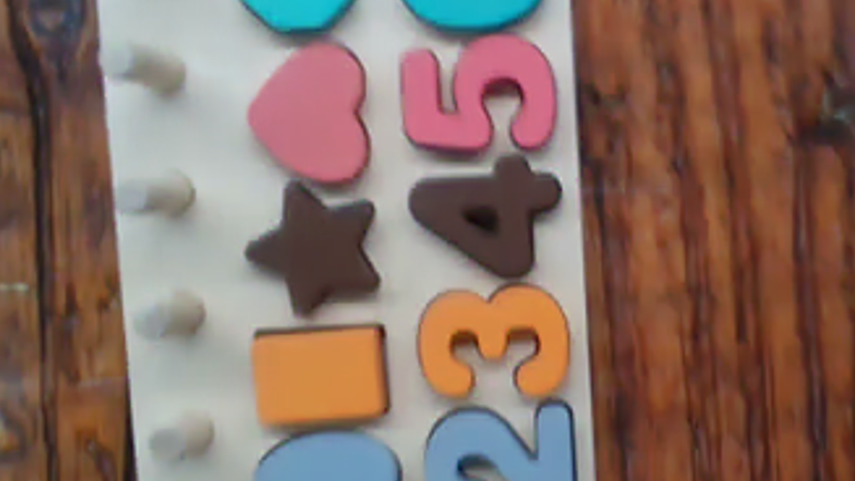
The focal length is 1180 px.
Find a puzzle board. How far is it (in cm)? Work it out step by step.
Location: (330, 419)
Edges: (119, 230), (579, 205)
Span in the image = √((579 - 119)² + (230 - 205)²) = 461 px
Actual span ≈ 14.2 cm
Depth = focal length · actual span / span in the image = 1180 · 14.2 / 461 = 36.3 cm
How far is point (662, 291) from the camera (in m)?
0.378
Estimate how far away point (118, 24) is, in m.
0.361
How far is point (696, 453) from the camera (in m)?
0.382
